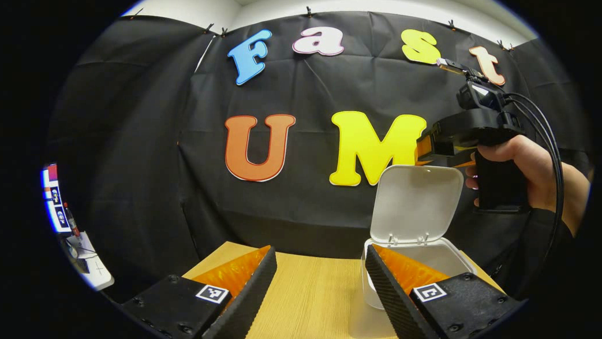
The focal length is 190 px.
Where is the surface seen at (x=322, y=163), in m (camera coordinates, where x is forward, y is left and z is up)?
(0.588, -0.068, 0.023)

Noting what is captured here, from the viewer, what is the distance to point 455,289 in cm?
4.4

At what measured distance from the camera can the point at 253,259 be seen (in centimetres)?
11.8

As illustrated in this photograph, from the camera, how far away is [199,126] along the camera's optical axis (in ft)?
2.12

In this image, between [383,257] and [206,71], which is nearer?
[383,257]

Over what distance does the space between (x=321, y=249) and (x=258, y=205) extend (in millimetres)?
286

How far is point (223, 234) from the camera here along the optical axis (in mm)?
698

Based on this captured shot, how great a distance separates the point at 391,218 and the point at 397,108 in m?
0.45

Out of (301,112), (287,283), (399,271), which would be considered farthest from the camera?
(301,112)

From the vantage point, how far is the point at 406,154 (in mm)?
526

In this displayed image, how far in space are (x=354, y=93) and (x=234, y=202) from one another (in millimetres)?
620

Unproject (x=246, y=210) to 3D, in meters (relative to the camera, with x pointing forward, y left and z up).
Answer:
(0.650, 0.206, -0.170)

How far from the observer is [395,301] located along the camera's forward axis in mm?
63

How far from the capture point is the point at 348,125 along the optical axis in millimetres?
573

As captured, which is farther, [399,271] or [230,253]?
[230,253]

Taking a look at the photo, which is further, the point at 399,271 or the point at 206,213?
the point at 206,213

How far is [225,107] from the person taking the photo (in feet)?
2.22

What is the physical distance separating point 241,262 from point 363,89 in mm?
656

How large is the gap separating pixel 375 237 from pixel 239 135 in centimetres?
57.7

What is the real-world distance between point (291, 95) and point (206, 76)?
1.416ft

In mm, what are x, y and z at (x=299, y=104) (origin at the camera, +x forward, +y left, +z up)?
(616, 9, 261)

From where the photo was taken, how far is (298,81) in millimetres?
621

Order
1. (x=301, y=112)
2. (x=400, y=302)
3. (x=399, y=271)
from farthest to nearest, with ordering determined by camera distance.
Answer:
(x=301, y=112), (x=399, y=271), (x=400, y=302)
